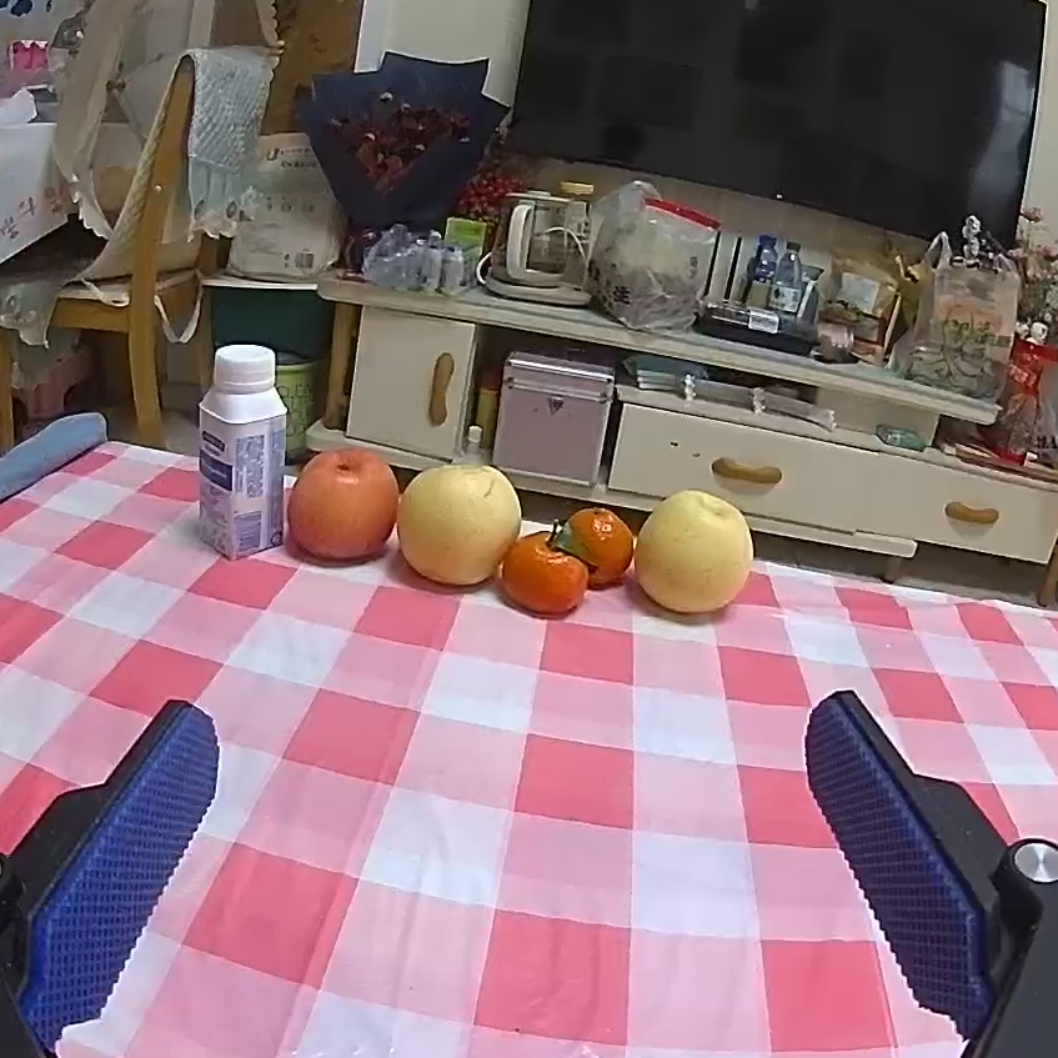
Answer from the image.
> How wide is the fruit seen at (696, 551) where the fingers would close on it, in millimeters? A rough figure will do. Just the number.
77
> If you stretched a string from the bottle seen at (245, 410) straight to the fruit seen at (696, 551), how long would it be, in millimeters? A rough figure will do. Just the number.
299
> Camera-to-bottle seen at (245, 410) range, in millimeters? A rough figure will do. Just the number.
456
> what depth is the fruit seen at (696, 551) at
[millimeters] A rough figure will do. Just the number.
485
